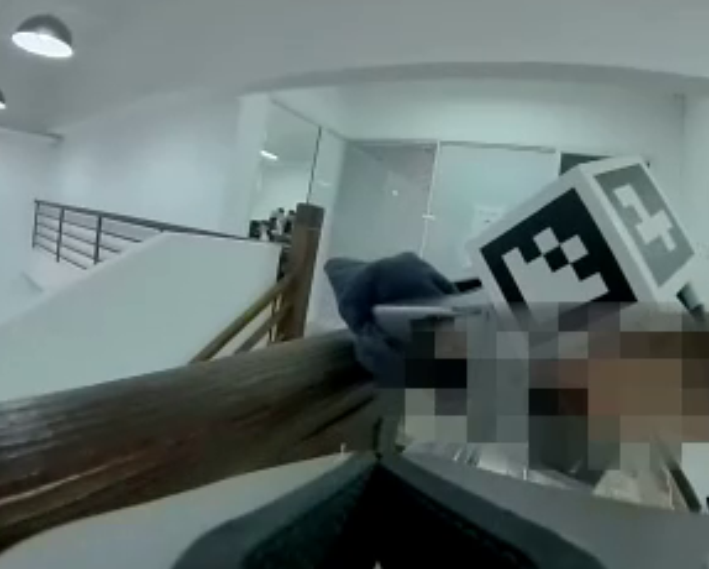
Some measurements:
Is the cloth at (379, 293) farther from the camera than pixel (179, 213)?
no
